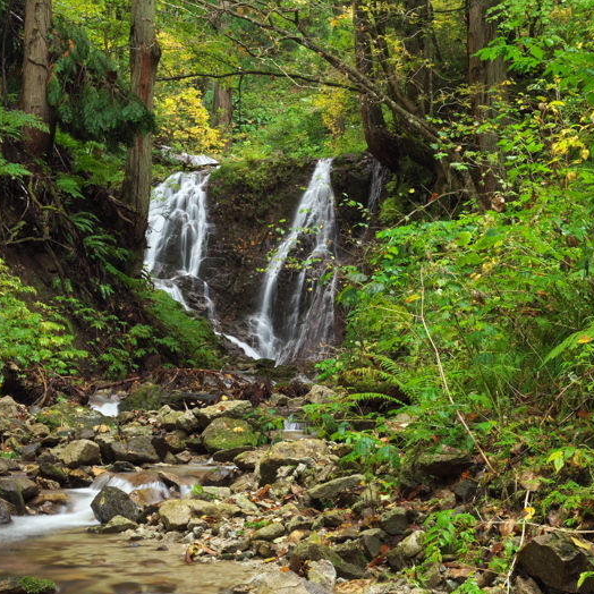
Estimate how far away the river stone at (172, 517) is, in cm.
673.4
